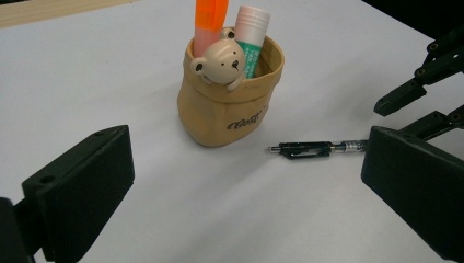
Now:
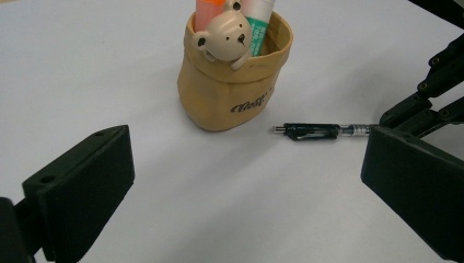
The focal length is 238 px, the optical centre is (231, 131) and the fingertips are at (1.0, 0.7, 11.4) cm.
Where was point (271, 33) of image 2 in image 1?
[265, 55]
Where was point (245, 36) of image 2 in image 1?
[239, 62]
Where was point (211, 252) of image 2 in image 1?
out of view
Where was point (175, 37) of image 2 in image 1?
[176, 57]
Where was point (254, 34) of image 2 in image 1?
[248, 57]
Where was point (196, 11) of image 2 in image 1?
[195, 37]
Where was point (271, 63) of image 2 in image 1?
[264, 84]
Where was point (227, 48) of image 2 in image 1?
[222, 73]
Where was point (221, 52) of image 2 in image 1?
[217, 75]
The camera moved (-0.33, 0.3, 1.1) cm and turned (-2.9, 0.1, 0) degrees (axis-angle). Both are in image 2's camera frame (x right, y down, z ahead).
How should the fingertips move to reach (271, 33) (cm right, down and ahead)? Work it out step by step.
Same point in image 1: (265, 55)
Lens distortion: small
Without the rotation = (265, 55) rotated by (2.9, -0.1, 0) degrees = (265, 42)
Shift in y = 42 - 33 = 9 px, too small to triangulate
Depth by eye ≈ 19.0 cm
Right of the camera = (x - centre x) × depth / focal length = (271 - 231) × 19.0 / 238 = 3.2 cm
Down from the camera = (y - centre y) × depth / focal length = (33 - 131) × 19.0 / 238 = -7.8 cm
From the fingertips = (right, down, depth) - fingertips = (3.2, -7.8, 19.0) - (1.0, 0.7, 11.4) = (2.2, -8.5, 7.6) cm
Between the fingers? no
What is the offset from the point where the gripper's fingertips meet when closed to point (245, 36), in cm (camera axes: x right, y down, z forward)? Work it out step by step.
Same point in image 1: (239, 62)
Lens distortion: small
Without the rotation = (239, 62) rotated by (2.9, -0.1, 0) degrees = (239, 49)
Shift in y = 49 - 36 = 13 px
Pixels from centre = 49 - 131 = -82 px
Depth = (focal length × move down - pixels from centre × move ahead) / shift = (238 × 0.3 - (-82) × 1.1) / 13 = (71.4 - (-90.2)) / 13 = 161.6 / 13 = 12.4 cm
Right of the camera = (x - centre x) × depth / focal length = (245 - 231) × 12.4 / 238 = 0.7 cm
Down from the camera = (y - centre y) × depth / focal length = (36 - 131) × 12.4 / 238 = -4.9 cm
From the fingertips = (right, down, depth) - fingertips = (0.7, -4.9, 12.4) - (1.0, 0.7, 11.4) = (-0.3, -5.6, 1.0) cm
Between the fingers? no
